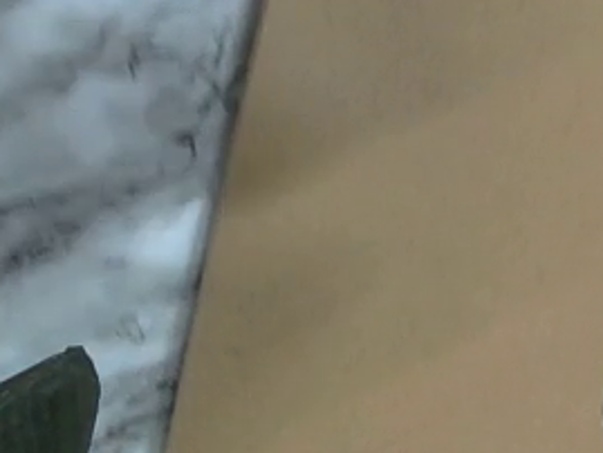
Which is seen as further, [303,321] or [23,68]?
[303,321]

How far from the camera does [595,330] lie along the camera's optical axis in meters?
0.258

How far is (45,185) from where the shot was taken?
0.171 meters

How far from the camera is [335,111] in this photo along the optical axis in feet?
0.629

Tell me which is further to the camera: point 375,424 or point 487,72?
point 375,424

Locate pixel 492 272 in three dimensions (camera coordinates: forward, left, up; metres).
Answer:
(0.230, -0.051, -0.012)

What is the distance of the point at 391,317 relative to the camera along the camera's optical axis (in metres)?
0.220

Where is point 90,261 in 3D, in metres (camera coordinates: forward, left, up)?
(0.180, 0.042, -0.007)

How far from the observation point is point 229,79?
0.179m

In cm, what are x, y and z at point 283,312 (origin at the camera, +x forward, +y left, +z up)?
(20.6, 0.4, -2.0)

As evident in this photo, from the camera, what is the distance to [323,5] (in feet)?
0.597

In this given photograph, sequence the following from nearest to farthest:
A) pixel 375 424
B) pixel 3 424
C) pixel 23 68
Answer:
pixel 3 424
pixel 23 68
pixel 375 424

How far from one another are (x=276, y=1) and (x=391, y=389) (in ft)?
0.347

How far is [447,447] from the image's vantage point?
24.8cm

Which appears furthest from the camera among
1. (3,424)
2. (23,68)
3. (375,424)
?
(375,424)

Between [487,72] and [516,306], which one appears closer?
[487,72]

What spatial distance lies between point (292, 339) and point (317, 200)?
3.5cm

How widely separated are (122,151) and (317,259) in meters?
0.053

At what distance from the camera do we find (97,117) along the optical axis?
0.559 feet

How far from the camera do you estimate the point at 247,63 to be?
17.9cm

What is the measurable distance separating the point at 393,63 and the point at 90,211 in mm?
71

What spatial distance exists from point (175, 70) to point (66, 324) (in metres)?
0.056

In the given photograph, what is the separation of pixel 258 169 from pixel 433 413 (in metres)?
0.094
